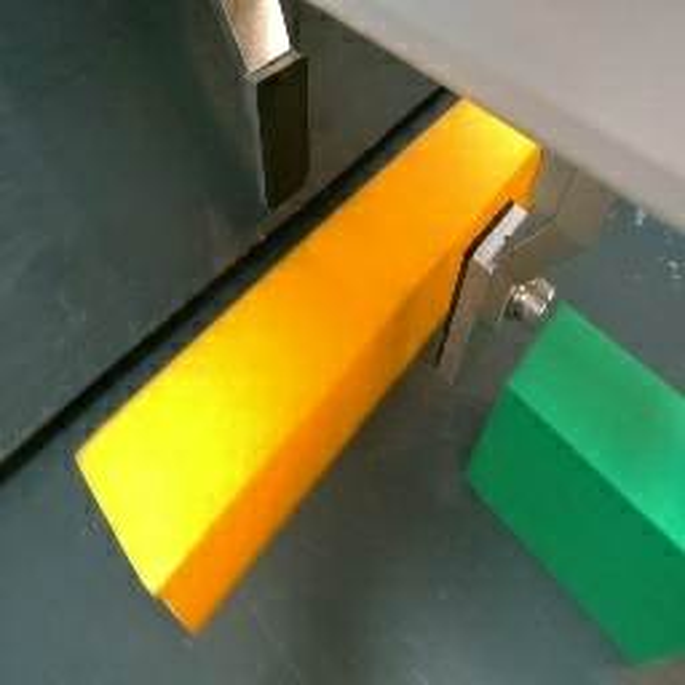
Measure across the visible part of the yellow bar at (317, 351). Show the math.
Real size ≈ 5.4 cm
Endpoints: (247, 295), (379, 400)
Apparent size = sqrt((379 - 247)^2 + (400 - 295)^2) = 169 px
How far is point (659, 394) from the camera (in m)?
0.105
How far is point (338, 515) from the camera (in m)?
0.136
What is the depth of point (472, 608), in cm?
12.3
